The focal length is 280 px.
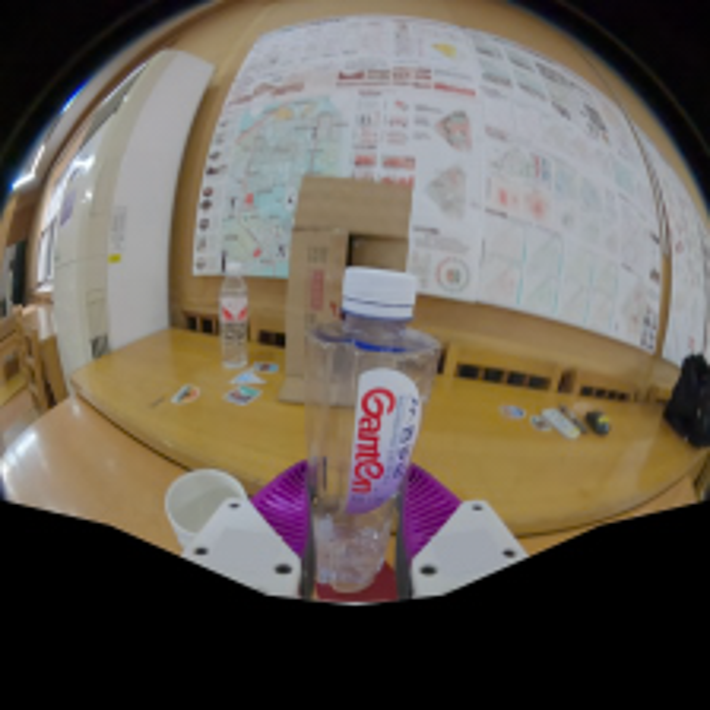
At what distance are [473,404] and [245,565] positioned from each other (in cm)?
55.8

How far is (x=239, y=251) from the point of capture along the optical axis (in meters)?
0.723

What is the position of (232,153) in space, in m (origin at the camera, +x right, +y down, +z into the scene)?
(-0.383, -0.626, 0.626)

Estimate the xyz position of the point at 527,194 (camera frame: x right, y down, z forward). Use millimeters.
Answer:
(449, -415, 523)

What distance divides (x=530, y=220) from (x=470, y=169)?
0.663 feet

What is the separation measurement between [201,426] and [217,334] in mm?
574

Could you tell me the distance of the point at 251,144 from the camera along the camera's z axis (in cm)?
61.0

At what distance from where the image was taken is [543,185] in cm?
50.0

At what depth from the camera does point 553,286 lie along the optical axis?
1.908ft

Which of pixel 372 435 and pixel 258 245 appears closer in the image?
pixel 372 435

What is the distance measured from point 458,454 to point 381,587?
0.230 metres

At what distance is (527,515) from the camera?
0.827 ft

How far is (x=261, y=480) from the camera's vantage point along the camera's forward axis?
29.5cm

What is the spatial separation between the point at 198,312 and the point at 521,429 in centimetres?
97.1

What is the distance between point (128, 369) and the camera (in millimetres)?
482

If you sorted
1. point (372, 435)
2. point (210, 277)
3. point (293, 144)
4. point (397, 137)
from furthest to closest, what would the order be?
point (210, 277) > point (293, 144) > point (397, 137) > point (372, 435)

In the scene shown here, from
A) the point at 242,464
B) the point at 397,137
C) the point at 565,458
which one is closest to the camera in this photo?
the point at 242,464

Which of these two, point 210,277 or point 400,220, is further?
point 210,277

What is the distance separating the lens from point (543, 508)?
0.256m

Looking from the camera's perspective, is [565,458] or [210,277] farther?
[210,277]

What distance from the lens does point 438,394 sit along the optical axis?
57.0cm

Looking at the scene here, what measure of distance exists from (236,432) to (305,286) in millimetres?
288

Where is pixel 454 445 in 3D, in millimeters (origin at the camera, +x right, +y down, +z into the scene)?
(156, 143, 400)
